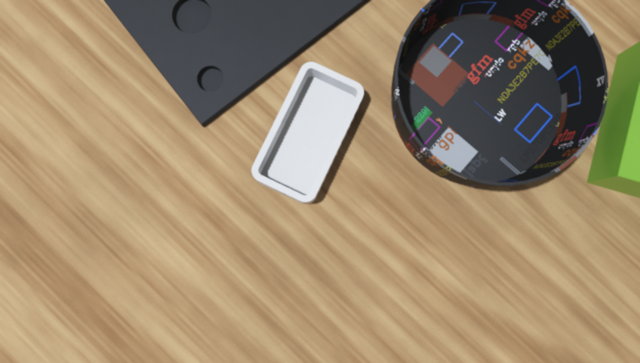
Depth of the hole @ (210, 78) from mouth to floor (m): 0.007 m
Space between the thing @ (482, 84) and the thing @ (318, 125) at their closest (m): 0.017 m
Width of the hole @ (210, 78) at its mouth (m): 0.017 m
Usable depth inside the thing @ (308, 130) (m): 0.017 m
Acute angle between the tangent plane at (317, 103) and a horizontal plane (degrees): 0°
